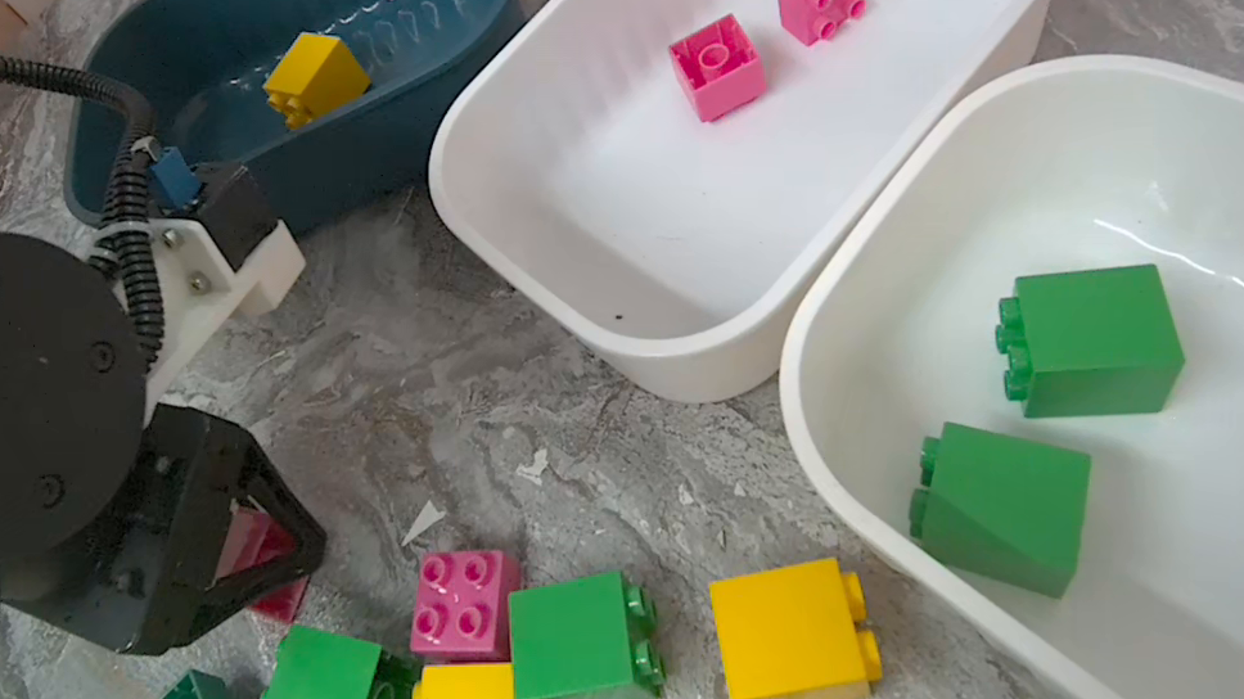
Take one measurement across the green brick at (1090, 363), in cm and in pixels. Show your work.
True size ≈ 4.1 cm
Edge pixels: (1082, 272), (1095, 414)
Size in pixels = √((1095 − 1082)² + (414 − 272)²) = 143 px
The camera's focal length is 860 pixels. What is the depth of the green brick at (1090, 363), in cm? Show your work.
Distance = focal length × true size ÷ size in pixels = 860 × 4.1 ÷ 143 = 24.7 cm
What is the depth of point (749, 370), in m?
0.286
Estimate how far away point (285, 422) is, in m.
0.385
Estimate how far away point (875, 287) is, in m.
0.274
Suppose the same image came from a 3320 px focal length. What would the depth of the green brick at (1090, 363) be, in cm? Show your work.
Distance = focal length × true size ÷ size in pixels = 3320 × 4.1 ÷ 143 = 95.2 cm
